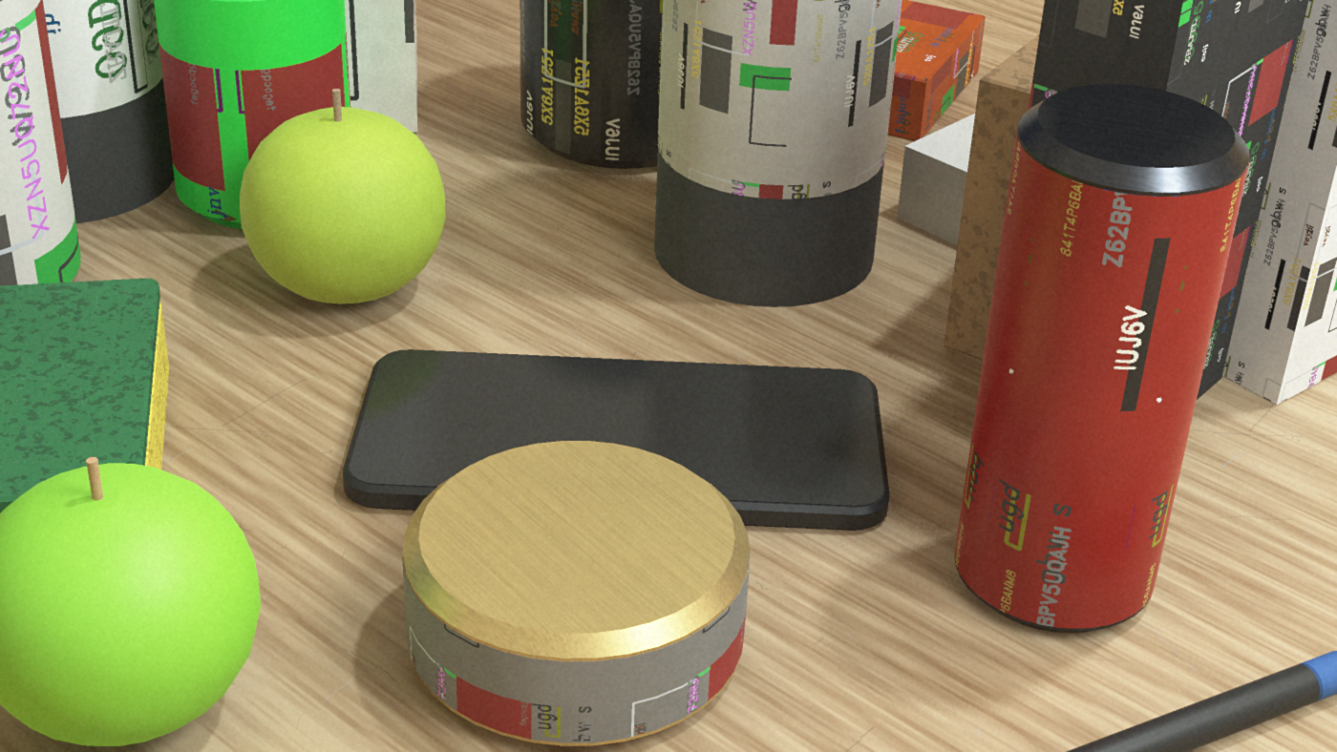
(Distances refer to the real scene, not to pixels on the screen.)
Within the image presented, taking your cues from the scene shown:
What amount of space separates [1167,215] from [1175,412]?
58 mm

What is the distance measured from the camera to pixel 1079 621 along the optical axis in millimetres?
487

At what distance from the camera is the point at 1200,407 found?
0.587 m

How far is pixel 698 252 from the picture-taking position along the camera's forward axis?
2.056 feet

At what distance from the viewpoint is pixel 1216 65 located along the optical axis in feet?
1.629

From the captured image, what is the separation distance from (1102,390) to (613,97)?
0.944ft

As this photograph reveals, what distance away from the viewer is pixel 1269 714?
0.463 m

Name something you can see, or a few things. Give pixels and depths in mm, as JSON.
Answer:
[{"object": "can", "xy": [575, 593], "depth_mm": 445}]

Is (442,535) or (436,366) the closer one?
(442,535)

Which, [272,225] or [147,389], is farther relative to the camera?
[272,225]

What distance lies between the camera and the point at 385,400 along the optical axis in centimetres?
55.9

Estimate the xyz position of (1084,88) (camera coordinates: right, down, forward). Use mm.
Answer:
(100, -69, 457)

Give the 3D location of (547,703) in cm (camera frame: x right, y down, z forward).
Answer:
(-2.8, 7.6, 44.0)

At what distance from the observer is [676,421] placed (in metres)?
0.555

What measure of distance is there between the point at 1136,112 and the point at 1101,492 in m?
0.092

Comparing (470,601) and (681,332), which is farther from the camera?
(681,332)

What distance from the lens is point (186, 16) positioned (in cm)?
61.5

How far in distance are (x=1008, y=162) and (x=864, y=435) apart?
9.4 cm
